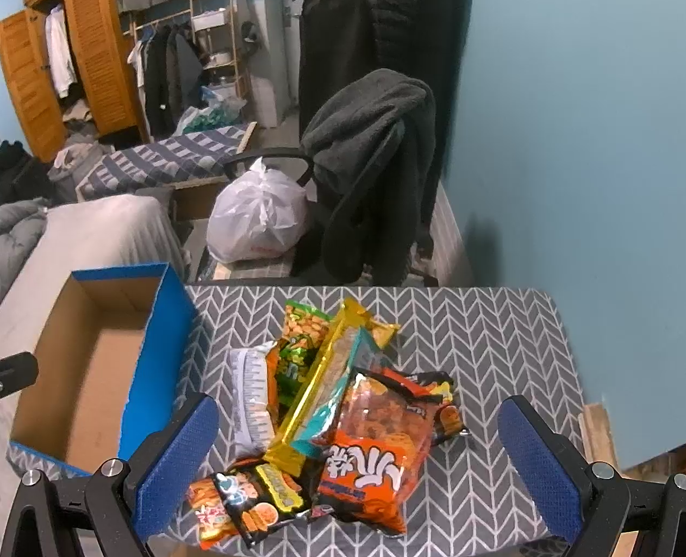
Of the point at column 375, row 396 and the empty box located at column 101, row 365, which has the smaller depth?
The point at column 375, row 396 is closer to the camera.
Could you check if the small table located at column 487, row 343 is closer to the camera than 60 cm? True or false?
true
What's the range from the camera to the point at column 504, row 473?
31.4 cm or so.
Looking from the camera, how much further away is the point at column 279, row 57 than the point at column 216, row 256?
That's about 140.7 cm.
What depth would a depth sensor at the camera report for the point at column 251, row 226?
75.2 cm from the camera.
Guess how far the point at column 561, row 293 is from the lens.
45.4 cm or so.
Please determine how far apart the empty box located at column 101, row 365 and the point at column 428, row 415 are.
About 49.2 cm apart.
